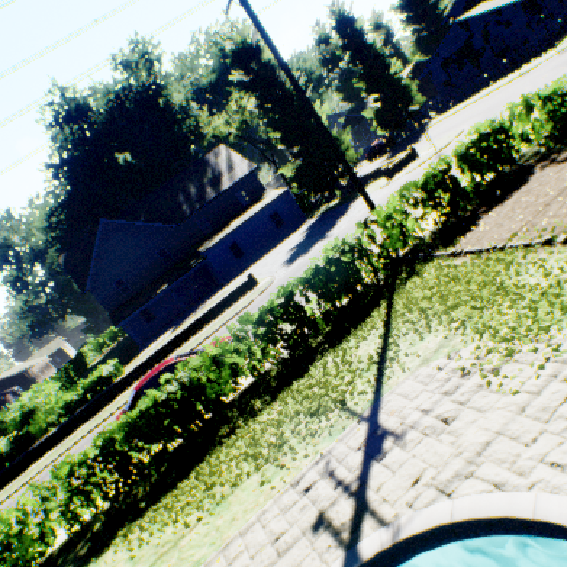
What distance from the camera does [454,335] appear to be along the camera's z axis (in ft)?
27.9

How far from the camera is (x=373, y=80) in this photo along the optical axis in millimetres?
54028

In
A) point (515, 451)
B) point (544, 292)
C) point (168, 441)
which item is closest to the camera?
point (515, 451)

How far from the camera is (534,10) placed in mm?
47380

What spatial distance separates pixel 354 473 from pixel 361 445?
0.60 meters

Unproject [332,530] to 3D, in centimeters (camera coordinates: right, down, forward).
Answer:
(68, 339, 597)

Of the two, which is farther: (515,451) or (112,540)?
(112,540)

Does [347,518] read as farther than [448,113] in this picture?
No

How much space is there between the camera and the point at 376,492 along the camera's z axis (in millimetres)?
6069

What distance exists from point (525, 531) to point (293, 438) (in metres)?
5.14

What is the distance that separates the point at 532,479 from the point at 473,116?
34.1 meters

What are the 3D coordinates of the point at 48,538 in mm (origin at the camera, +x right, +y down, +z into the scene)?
(-6194, 6797, 12047)

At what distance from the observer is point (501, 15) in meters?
45.9

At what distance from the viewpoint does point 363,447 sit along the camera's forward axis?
284 inches

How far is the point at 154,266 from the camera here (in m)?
47.3

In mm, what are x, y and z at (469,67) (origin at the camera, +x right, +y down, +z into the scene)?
(19539, -22146, 50158)

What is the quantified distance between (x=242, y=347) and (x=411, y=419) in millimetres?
6332

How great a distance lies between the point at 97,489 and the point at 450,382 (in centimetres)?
1007

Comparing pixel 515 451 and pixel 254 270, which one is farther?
pixel 254 270

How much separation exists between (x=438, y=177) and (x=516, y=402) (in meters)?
9.78

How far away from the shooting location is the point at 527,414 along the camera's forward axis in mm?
5545

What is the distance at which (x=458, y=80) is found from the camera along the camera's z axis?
51.5m

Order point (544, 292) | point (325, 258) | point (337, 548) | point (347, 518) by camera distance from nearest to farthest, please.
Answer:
point (337, 548) → point (347, 518) → point (544, 292) → point (325, 258)
